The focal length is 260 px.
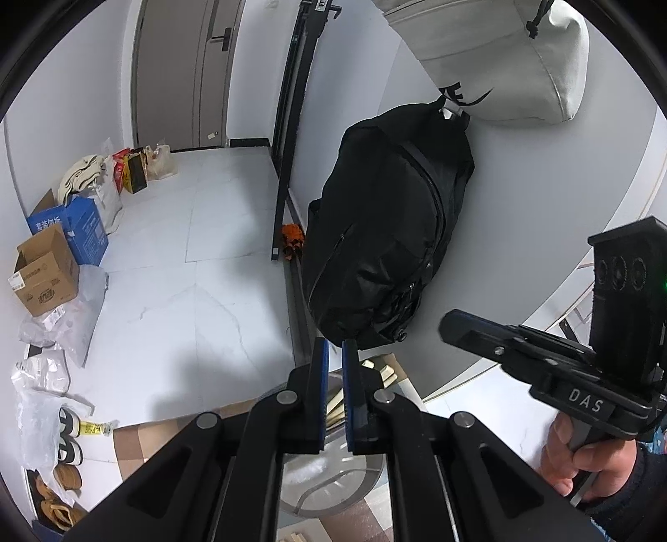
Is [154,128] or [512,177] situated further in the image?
[154,128]

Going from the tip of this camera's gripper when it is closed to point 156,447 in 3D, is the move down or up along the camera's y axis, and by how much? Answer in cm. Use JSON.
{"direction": "down", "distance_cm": 17.0}

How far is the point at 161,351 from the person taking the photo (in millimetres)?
684

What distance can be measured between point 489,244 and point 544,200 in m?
0.110

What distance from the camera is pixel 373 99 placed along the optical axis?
516mm

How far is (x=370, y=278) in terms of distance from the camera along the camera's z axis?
1.175 ft

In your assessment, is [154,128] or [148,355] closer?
[148,355]

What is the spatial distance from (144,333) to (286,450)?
0.905 m

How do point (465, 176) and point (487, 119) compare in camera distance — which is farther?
point (465, 176)

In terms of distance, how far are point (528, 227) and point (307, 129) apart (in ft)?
3.387

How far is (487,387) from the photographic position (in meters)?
0.872

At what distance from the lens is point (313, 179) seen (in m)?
1.006

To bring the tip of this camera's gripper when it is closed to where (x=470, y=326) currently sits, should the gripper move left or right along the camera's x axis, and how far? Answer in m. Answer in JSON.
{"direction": "right", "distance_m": 0.077}

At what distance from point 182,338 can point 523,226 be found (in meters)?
0.919

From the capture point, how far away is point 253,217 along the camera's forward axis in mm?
1233

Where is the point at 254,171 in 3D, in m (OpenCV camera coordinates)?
(-0.542, -0.780, 1.586)

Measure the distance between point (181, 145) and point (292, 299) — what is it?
6.022 feet

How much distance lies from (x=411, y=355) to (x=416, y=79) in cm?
57.0

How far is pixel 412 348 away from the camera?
50.8cm

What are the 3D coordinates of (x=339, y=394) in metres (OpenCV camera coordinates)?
(0.005, 0.084, 0.186)

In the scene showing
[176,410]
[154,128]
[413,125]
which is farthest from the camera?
[154,128]

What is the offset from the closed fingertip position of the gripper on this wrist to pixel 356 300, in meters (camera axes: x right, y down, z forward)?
(0.037, -0.011, 0.270)

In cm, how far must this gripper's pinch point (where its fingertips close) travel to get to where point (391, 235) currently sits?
21.5

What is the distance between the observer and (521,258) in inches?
10.41

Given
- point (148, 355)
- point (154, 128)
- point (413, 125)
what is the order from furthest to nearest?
1. point (154, 128)
2. point (148, 355)
3. point (413, 125)

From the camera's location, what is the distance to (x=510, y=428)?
75.8 centimetres

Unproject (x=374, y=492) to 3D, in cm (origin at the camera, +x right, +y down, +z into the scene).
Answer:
(5.2, 26.3, 24.4)
